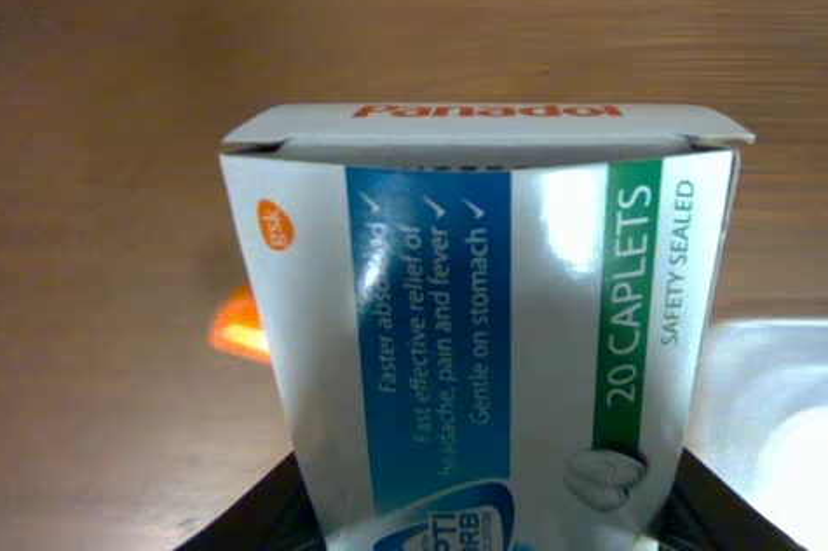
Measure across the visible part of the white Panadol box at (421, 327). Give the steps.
Physical size ~ 4.7 cm
Endpoints: (265, 327), (703, 327)
Size in pixels = 703 - 265 = 438 px
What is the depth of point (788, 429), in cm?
23.4
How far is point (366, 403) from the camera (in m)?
0.061
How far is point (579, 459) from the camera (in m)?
0.064
